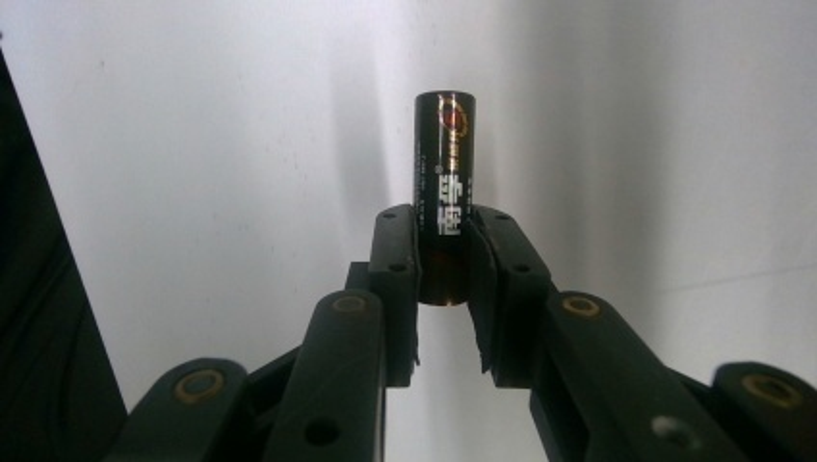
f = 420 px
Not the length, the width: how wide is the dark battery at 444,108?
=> Somewhere near 0.012 meters.
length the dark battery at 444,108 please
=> Approximately 0.046 meters.
